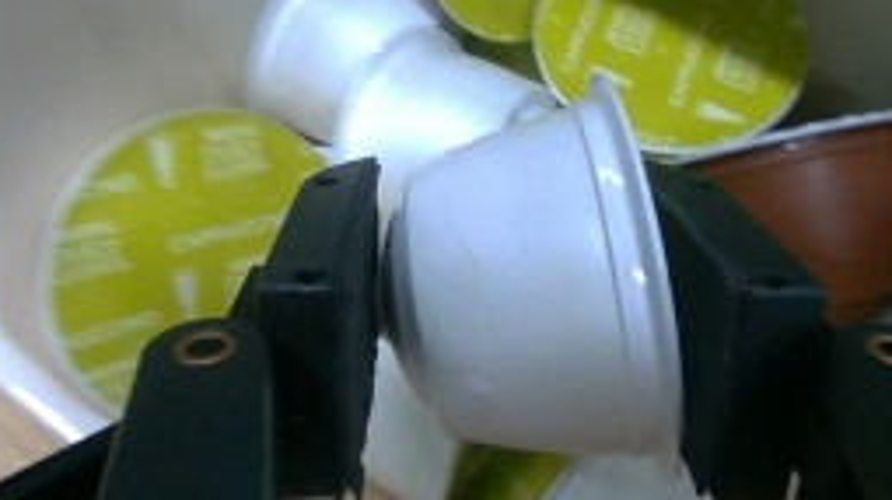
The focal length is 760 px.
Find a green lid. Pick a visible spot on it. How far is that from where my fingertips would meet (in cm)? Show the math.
Where the fingertips would meet: at (489, 236), depth: about 11.2 cm
Green lid: at (166, 229), depth: about 11.8 cm
Forward = object depth - fingertip depth = 11.8 - 11.2 = 0.6 cm
Right of the fingertips: about -5.0 cm
Down from the fingertips: about -0.1 cm
Distance = sqrt(forward^2 + right^2 + down^2) = sqrt(0.6^2 + (-5.0)^2 + (-0.1)^2) = 5.0 cm
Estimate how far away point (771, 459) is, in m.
0.075
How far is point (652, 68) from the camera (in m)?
0.150
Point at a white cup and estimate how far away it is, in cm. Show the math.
Pixel: (529, 295)
Edges: (494, 134), (557, 450)
Size in pixels = sqrt((557 - 494)^2 + (450 - 134)^2) = 322 px
True size: about 3.6 cm
Depth = focal length * true size / size in pixels = 760 * 3.6 / 322 = 8.5 cm
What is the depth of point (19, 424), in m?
0.164
